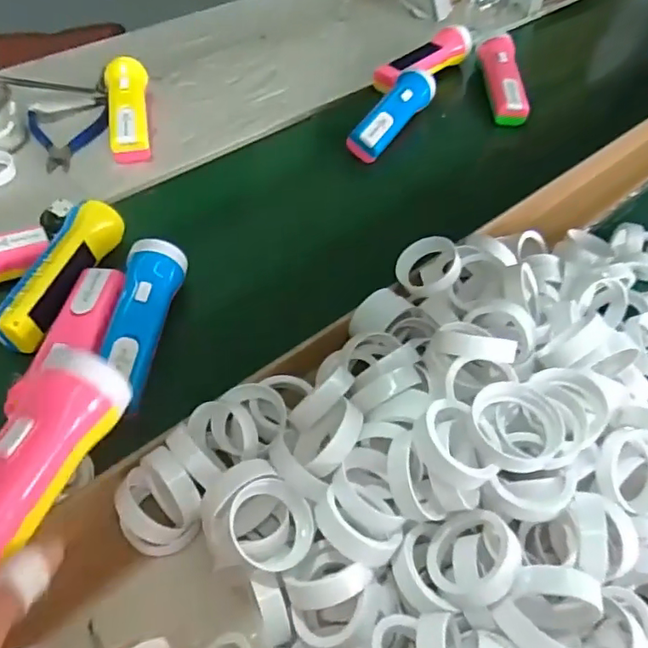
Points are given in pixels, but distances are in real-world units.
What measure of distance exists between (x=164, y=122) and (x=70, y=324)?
1.139 ft

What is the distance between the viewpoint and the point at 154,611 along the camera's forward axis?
38.6 centimetres

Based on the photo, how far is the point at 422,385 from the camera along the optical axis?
39.5cm

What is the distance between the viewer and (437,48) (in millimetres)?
837

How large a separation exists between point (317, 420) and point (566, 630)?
0.638ft

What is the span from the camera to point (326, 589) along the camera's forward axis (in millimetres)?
335

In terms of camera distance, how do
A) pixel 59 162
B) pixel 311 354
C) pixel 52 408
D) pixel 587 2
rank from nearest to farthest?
1. pixel 52 408
2. pixel 311 354
3. pixel 59 162
4. pixel 587 2

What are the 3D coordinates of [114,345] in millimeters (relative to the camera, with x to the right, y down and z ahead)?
(-170, 18, 473)

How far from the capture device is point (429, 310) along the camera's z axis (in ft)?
1.555

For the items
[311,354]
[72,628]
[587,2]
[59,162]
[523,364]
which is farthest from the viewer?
[587,2]

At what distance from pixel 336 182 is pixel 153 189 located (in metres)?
0.218

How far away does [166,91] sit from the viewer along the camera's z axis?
30.80 inches

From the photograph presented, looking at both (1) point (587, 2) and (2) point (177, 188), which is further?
(1) point (587, 2)

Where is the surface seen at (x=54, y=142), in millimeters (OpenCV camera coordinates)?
(-317, -214, 688)

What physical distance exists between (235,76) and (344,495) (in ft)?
2.180

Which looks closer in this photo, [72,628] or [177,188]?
[72,628]

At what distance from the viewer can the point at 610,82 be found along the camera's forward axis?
1.288 m

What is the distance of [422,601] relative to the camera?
0.329m

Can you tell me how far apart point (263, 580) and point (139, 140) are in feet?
1.695

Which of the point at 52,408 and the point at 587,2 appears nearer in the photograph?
the point at 52,408

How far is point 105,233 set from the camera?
564mm

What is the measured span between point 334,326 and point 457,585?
0.221 meters

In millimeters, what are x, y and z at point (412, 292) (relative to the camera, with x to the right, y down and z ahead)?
(75, -27, 498)
